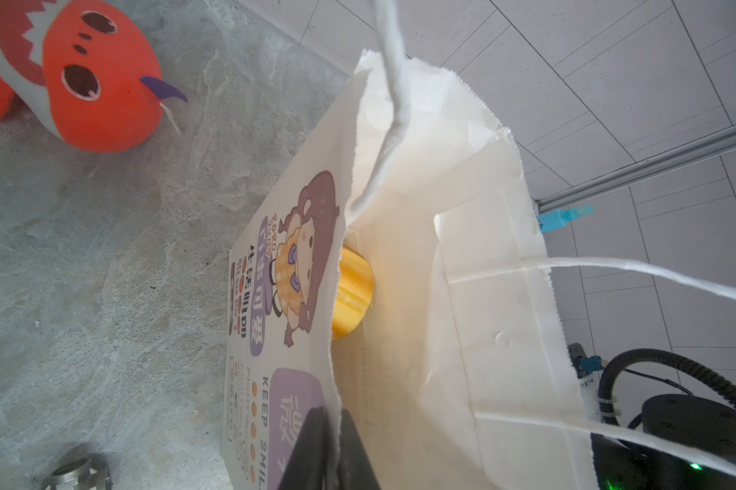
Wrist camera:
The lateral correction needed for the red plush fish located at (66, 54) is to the left.
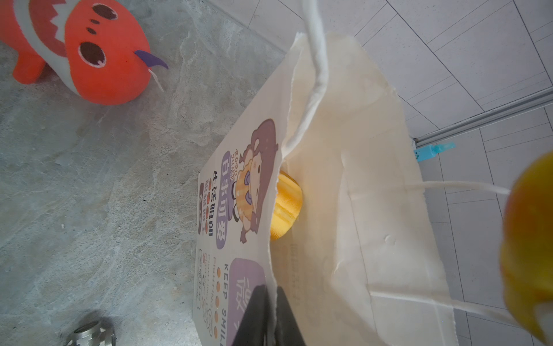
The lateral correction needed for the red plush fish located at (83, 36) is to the left.
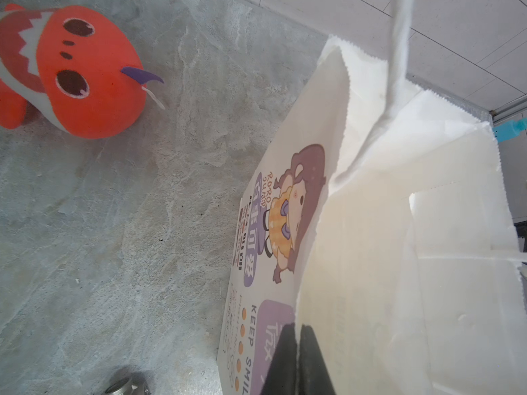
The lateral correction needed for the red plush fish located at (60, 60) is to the left.
